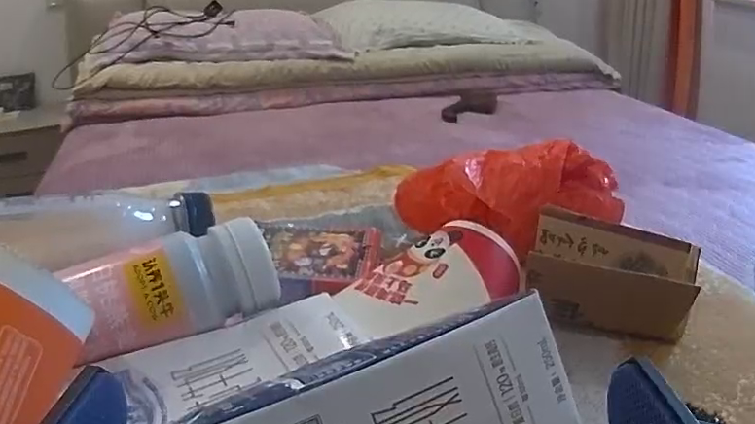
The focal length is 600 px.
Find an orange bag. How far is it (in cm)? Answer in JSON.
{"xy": [502, 193], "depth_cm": 33.3}
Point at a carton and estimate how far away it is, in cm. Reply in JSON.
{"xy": [626, 280], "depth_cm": 25.2}
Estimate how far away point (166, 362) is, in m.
0.21
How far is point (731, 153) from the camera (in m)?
1.29
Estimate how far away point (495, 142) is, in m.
1.32
